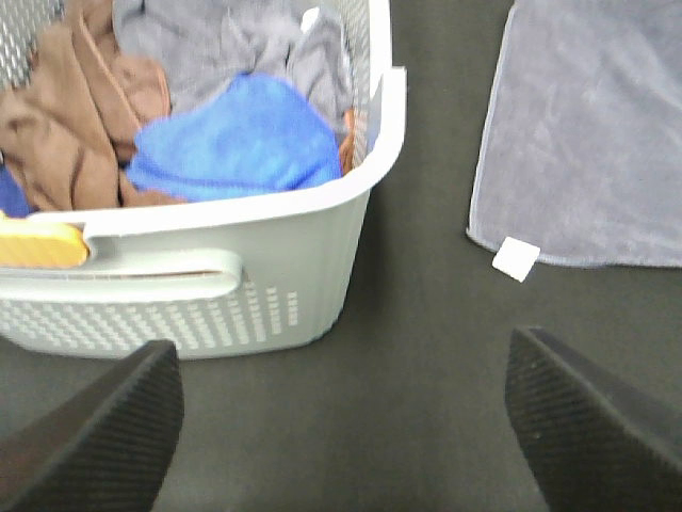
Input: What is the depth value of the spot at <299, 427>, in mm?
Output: About 337mm
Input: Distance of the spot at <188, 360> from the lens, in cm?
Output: About 35.3cm
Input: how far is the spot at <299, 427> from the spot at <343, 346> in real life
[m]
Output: About 0.060m
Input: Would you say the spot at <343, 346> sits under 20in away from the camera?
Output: Yes
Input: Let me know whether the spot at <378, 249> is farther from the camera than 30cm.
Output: Yes
